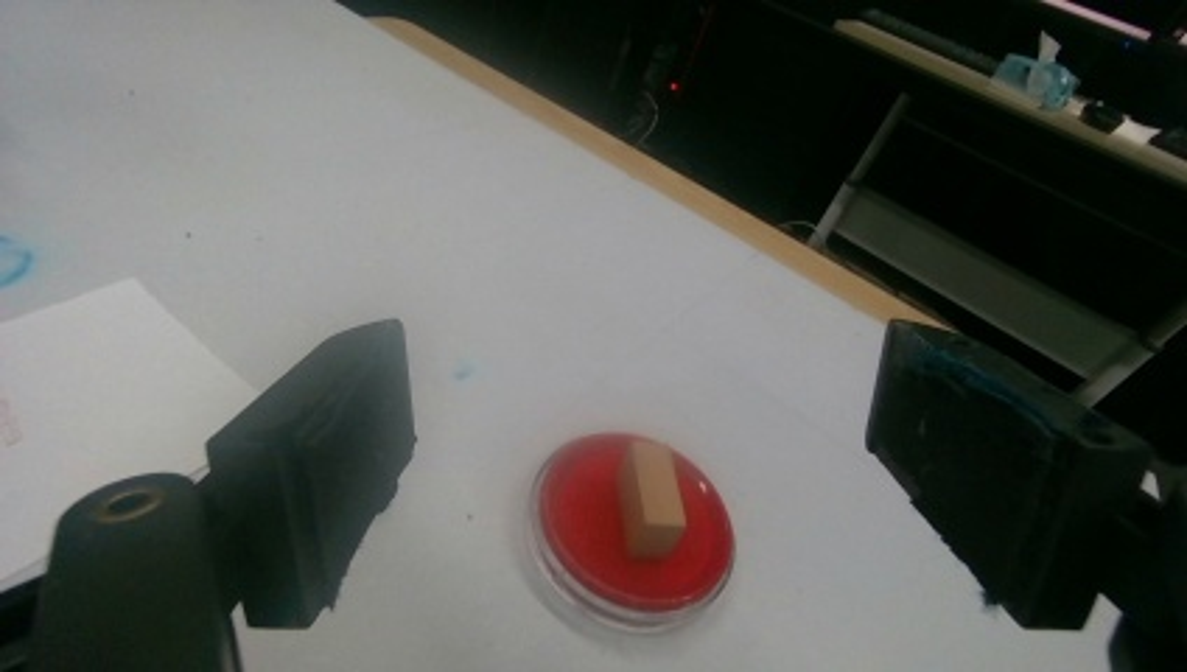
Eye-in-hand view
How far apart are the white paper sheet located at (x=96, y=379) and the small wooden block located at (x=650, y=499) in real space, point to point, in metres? 0.208 metres
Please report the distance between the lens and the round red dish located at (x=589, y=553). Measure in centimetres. 20.9 centimetres
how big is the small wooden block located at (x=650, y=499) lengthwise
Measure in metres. 0.041 metres
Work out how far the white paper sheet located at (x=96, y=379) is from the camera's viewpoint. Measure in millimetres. 223 millimetres
